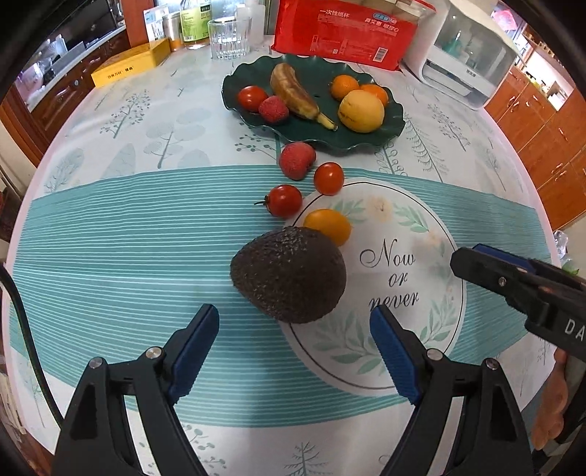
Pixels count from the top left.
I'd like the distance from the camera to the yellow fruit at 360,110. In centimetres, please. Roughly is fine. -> 20
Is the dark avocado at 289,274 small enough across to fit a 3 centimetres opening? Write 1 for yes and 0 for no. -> 0
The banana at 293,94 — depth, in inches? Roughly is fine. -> 8
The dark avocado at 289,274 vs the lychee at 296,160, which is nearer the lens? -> dark avocado
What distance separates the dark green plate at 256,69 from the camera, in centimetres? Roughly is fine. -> 26
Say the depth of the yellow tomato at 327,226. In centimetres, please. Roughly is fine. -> 16
